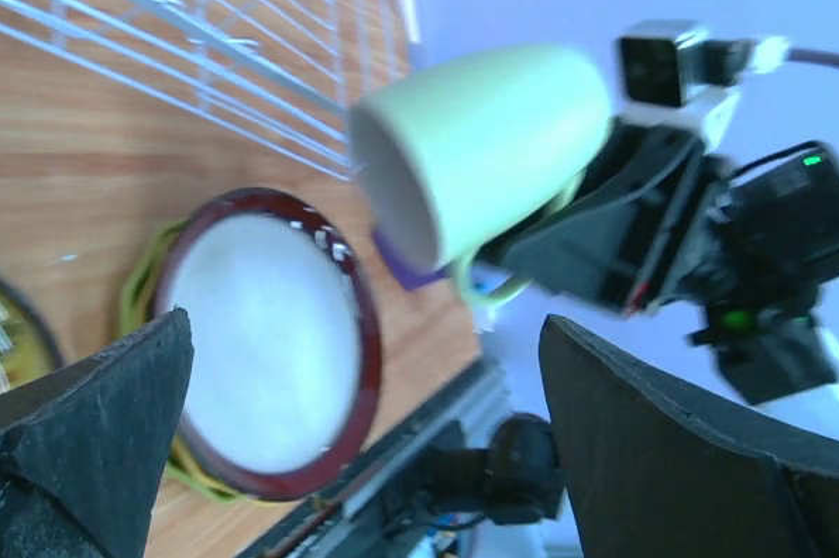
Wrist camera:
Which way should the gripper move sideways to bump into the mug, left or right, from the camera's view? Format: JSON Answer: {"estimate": "right"}
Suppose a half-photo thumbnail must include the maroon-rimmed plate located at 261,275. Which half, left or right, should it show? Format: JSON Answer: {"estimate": "left"}
